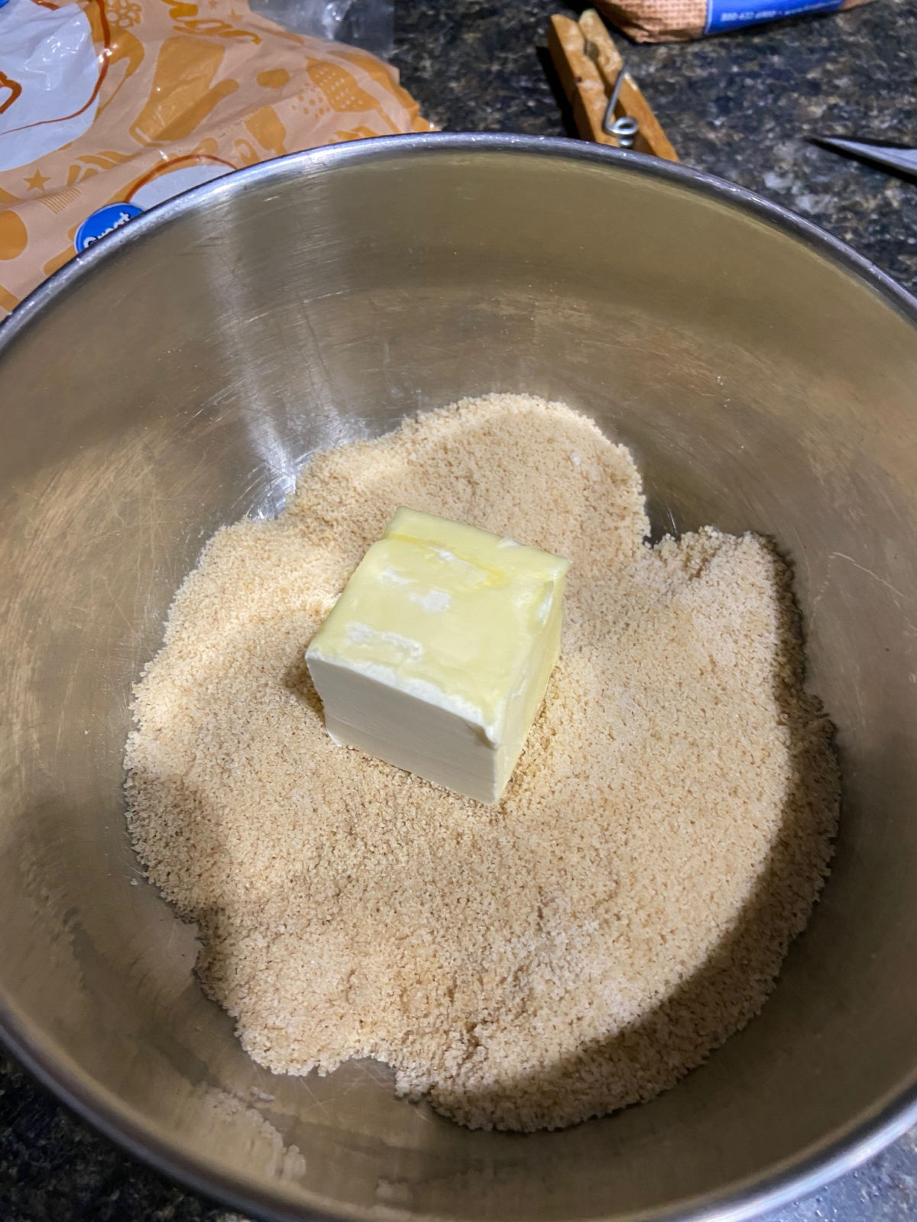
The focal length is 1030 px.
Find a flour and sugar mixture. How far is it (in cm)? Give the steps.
Pixel: (578, 829)
Endpoints: (138, 700), (823, 877)
Size in pixels = √((823 − 138)² + (877 − 700)²) = 707 px
Physical size ≈ 19.4 cm
Depth = focal length × physical size / size in pixels = 1030 × 19.4 / 707 = 28.3 cm
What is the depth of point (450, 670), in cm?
25.9
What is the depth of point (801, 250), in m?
0.27
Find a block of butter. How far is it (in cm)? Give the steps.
Pixel: (440, 651)
Endpoints: (409, 770), (474, 528)
Size in pixels = √((474 − 409)² + (770 − 528)²) = 251 px
Physical size ≈ 6.5 cm
Depth = focal length × physical size / size in pixels = 1030 × 6.5 / 251 = 26.7 cm
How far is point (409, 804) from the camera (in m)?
0.29
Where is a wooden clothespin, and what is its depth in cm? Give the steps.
Pixel: (601, 83)
Endpoints: (554, 15), (666, 160)
Size in pixels = √((666 − 554)² + (160 − 15)²) = 183 px
Physical size ≈ 6.5 cm
Depth = focal length × physical size / size in pixels = 1030 × 6.5 / 183 = 36.6 cm
